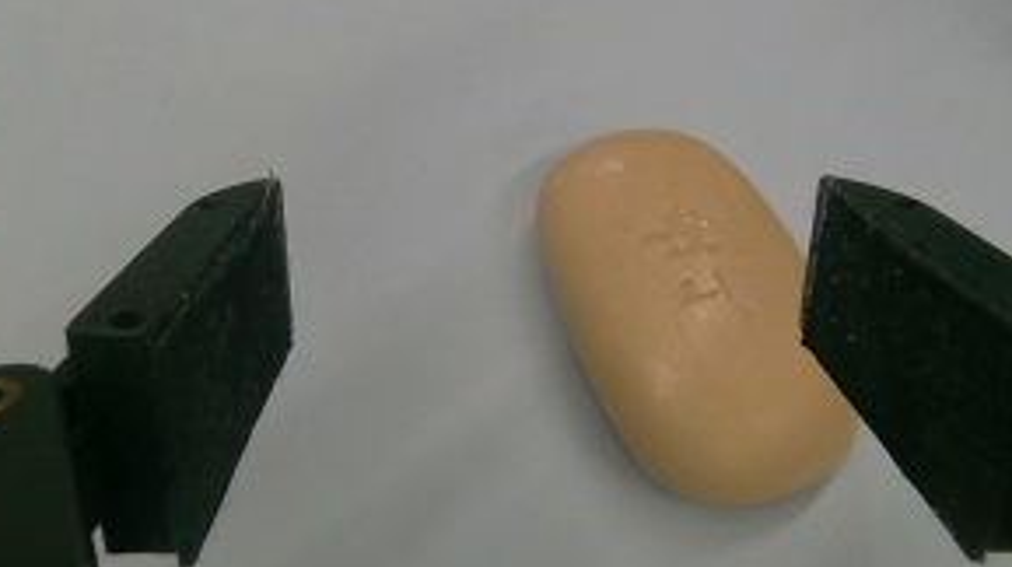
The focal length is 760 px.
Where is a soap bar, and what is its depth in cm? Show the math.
Location: (667, 243)
Endpoints: (630, 135), (755, 503)
Size in pixels = √((755 - 630)² + (503 - 135)²) = 389 px
Actual size ≈ 8.7 cm
Depth = focal length · actual size / size in pixels = 760 · 8.7 / 389 = 17.0 cm
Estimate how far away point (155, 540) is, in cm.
6.9
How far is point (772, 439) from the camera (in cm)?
15.1
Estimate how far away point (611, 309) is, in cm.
16.4
